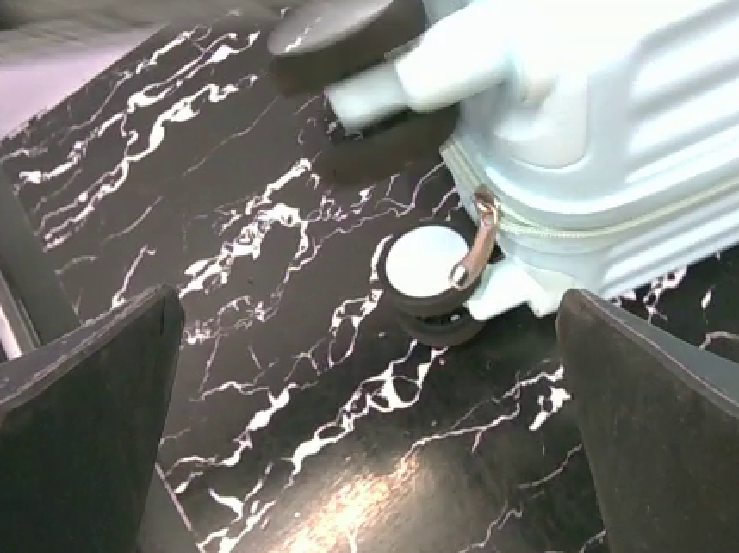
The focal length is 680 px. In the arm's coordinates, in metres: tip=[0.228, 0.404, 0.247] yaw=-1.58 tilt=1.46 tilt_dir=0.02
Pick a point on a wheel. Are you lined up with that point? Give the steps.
Wheel: at (419, 260)
Going straight down, the gripper lands at: (487, 502)
Error right in the image ~ -0.018 m
Error up in the image ~ 0.110 m
Image right, in the arm's axes = (cos(yaw), sin(yaw)) = (cos(-1.58), sin(-1.58)) = (-0.009, -1.000)
Image up, in the arm's axes = (-sin(yaw), cos(yaw)) = (1.000, -0.009)
Move = error right * image right + error up * image up = -0.018 * (-0.009, -1.000) + 0.110 * (1.000, -0.009) = (0.110, 0.017) m
Goal = tip + move = (0.228, 0.404) + (0.110, 0.017) = (0.338, 0.421) m
Distance to move = sqrt(0.110**2 + 0.017**2) = 0.111 m
Lined up (within 0.02 m)? 0.111 >= 0.02, so no
